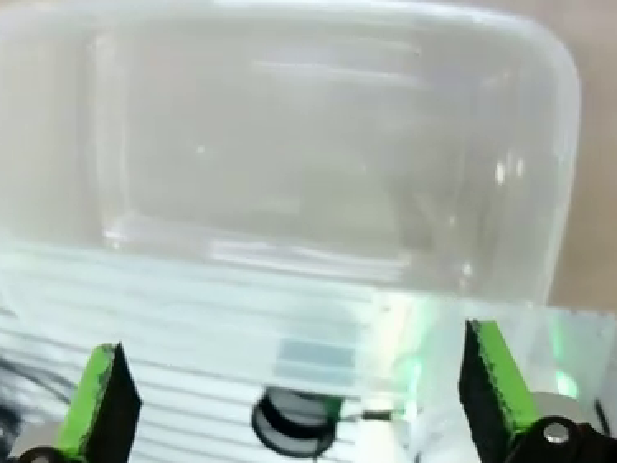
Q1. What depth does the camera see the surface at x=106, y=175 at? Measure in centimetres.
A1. 43.1 cm

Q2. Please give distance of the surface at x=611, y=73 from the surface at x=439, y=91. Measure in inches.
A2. 4.4 in

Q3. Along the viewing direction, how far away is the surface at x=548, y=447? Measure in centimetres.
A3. 9.3 cm

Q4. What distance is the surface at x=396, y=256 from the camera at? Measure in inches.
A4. 15.7 in

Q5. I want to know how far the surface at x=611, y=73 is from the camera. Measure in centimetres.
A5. 33.6 cm

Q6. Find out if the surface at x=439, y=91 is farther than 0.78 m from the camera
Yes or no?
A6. no

